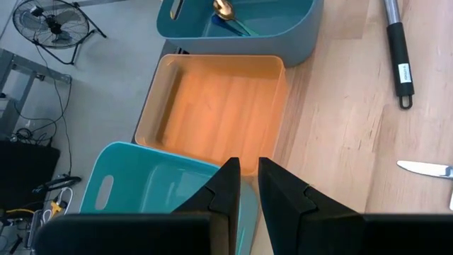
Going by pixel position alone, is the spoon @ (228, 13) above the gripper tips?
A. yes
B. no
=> A
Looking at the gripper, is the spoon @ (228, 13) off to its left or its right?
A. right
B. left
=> B
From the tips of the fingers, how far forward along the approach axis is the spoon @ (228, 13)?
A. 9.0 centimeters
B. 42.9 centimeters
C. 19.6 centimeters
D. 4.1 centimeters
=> B
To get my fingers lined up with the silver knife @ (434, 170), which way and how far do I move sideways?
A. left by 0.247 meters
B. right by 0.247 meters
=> B
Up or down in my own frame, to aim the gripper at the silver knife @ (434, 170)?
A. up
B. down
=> B
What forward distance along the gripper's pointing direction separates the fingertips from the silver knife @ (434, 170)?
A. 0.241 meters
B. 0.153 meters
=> B
